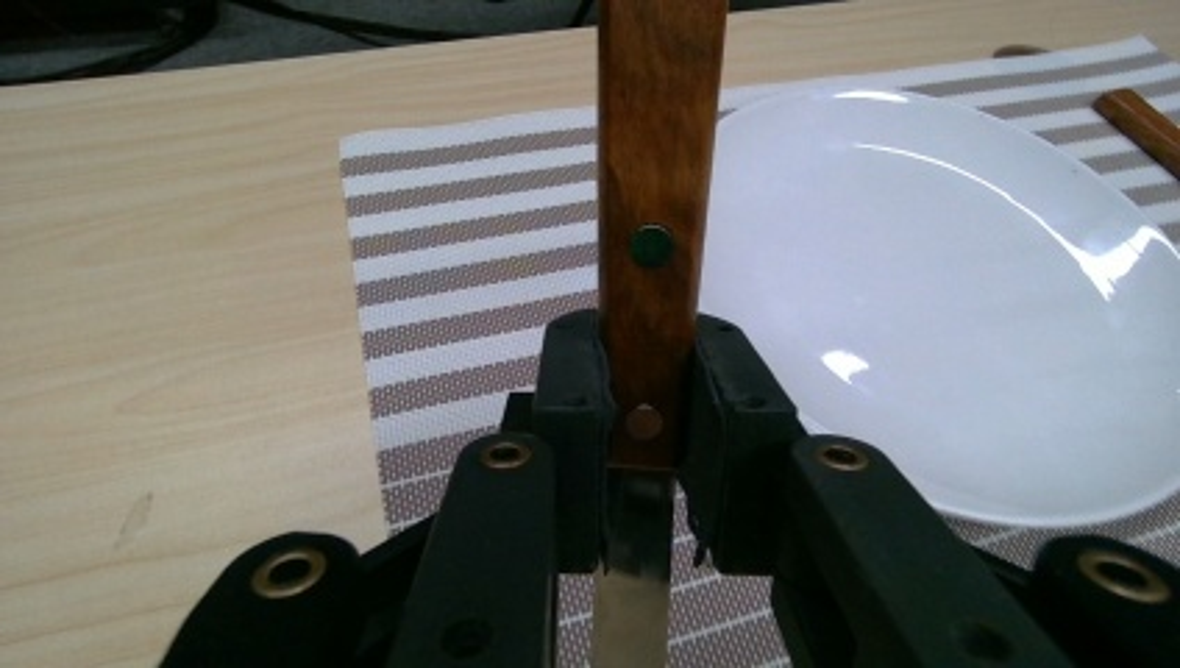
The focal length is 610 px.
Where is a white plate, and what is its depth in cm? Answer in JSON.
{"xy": [944, 279], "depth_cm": 23.7}
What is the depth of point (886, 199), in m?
0.258
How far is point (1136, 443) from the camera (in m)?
0.194
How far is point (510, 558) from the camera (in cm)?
5.5
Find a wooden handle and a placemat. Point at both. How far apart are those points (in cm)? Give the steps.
Wooden handle: pixel (660, 34), depth ≈ 7.3 cm
Placemat: pixel (468, 196), depth ≈ 25.1 cm
Difference across the image ≈ 6.3 cm
Depth difference = 25.1 − 7.3 = 17.8 cm
Total distance = √(difference across the image² + depth difference²) = √(6.3² + 17.8²) = 18.9 cm
